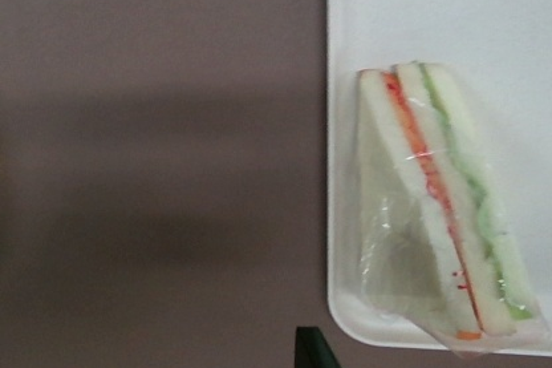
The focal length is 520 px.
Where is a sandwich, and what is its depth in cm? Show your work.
Pixel: (441, 262)
Endpoints: (371, 69), (466, 343)
Apparent size = sqrt((466 - 371)^2 + (343 - 69)^2) = 290 px
Physical size: about 15.7 cm
Distance = focal length * physical size / apparent size = 520 * 15.7 / 290 = 28.2 cm
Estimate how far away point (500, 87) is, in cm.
28.8
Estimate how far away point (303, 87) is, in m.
0.31
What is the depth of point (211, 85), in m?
0.32
